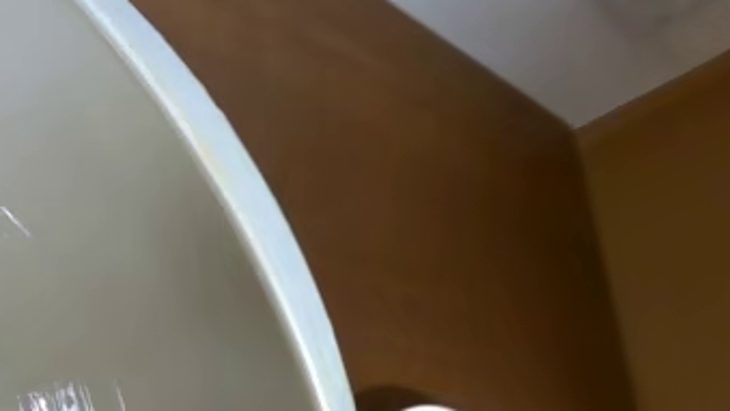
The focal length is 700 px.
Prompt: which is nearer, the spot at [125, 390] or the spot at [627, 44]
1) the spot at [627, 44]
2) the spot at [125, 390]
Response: 2) the spot at [125, 390]

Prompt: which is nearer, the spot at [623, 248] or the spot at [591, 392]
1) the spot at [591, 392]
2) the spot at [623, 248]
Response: 1) the spot at [591, 392]

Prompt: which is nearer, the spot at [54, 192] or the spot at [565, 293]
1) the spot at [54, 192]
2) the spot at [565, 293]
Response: 1) the spot at [54, 192]

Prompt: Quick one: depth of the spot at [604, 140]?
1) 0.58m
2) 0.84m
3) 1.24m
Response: 2) 0.84m

